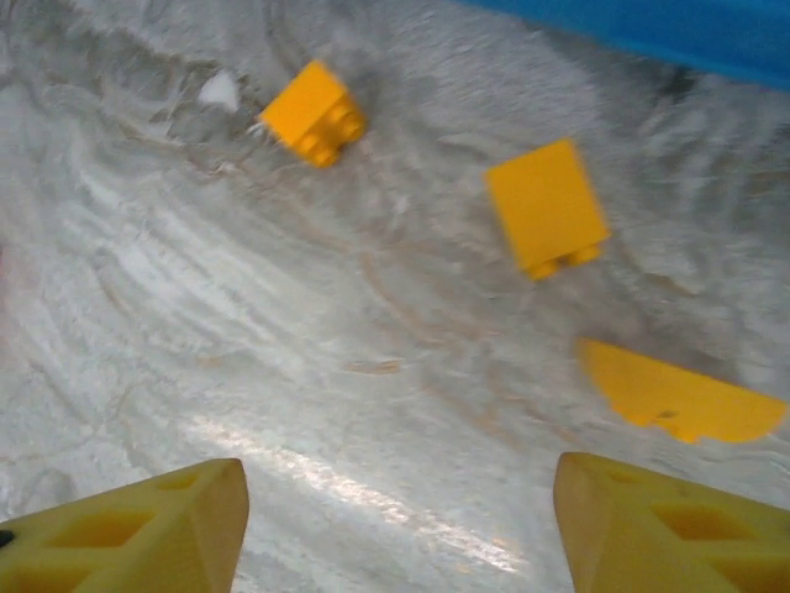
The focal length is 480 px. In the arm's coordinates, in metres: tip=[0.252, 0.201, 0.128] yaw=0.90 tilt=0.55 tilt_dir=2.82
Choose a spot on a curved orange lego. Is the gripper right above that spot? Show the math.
Curved orange lego: pixel (679, 400)
Spot straight below the gripper: (455, 398)
Offset right in the image ≈ 0.077 m
Offset up in the image ≈ 0.005 m
Image right, in the arm's axes = (cos(yaw), sin(yaw)) = (cos(0.90), sin(0.90)) = (0.622, 0.783)
Image up, in the arm's axes = (-sin(yaw), cos(yaw)) = (-0.783, 0.622)
Move = offset right × image right + offset up × image up = 0.077 × (0.622, 0.783) + 0.005 × (-0.783, 0.622) = (0.044, 0.063) m
Goal = tip + move = (0.252, 0.201) + (0.044, 0.063) = (0.296, 0.264) m
Length of the move = √(0.044² + 0.063²) = 0.077 m
Lined up (within 0.02 m)? 0.077 ≥ 0.02, so no
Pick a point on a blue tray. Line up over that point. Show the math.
Blue tray: pixel (733, 37)
Spot straight below the gripper: (455, 398)
Offset right in the image ≈ 0.097 m
Offset up in the image ≈ 0.121 m
Image right, in the arm's axes = (cos(yaw), sin(yaw)) = (cos(0.90), sin(0.90)) = (0.622, 0.783)
Image up, in the arm's axes = (-sin(yaw), cos(yaw)) = (-0.783, 0.622)
Move = offset right × image right + offset up × image up = 0.097 × (0.622, 0.783) + 0.121 × (-0.783, 0.622) = (-0.034, 0.151) m
Goal = tip + move = (0.252, 0.201) + (-0.034, 0.151) = (0.218, 0.352) m
Length of the move = √((-0.034)² + 0.151²) = 0.155 m
Lined up before moving (within 0.02 m)? 0.155 ≥ 0.02, so no
